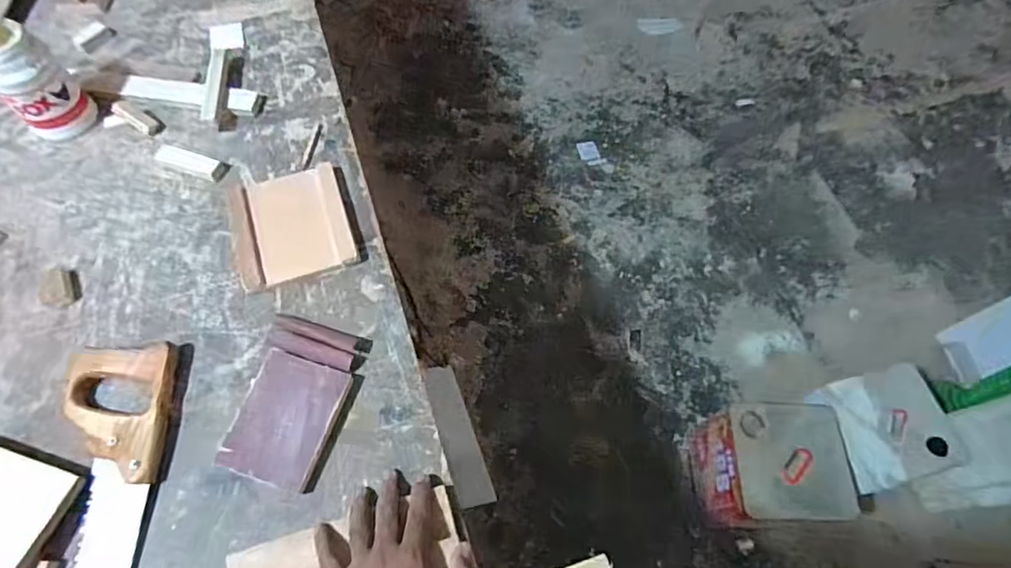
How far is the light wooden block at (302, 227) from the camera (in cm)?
67.8
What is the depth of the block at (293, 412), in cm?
58.0
